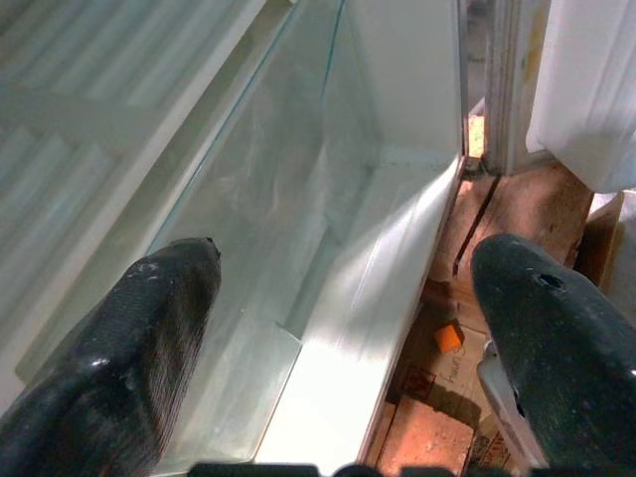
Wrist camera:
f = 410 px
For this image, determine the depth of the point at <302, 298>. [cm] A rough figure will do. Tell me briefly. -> Depth: 37 centimetres.
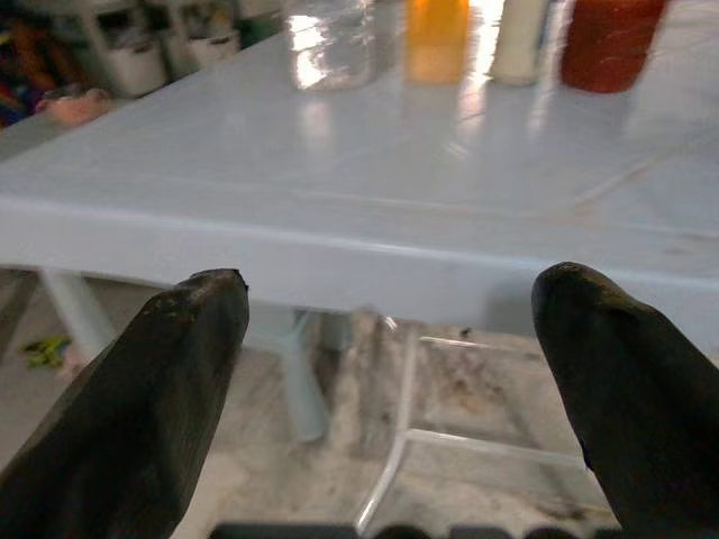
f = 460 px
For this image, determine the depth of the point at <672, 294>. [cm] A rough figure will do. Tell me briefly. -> Depth: 15 centimetres.
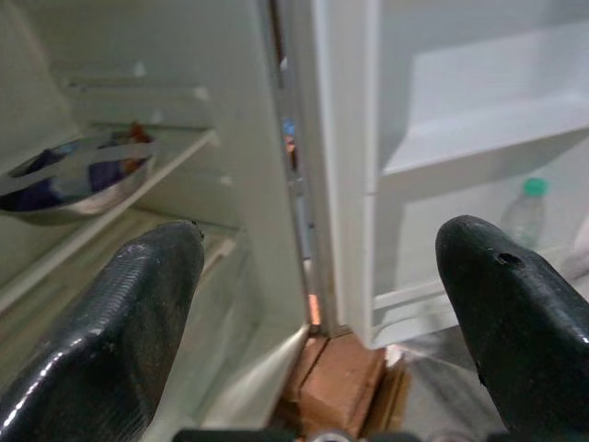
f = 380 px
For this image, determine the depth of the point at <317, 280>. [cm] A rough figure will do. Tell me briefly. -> Depth: 62 centimetres.
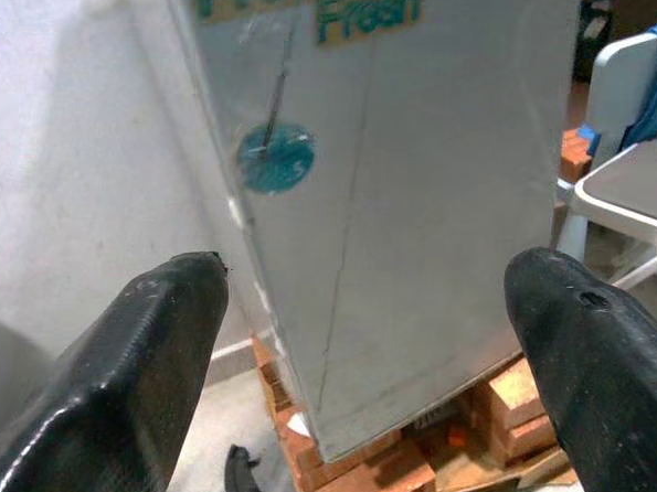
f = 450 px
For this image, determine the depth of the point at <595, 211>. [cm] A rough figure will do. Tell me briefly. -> Depth: 81 centimetres.
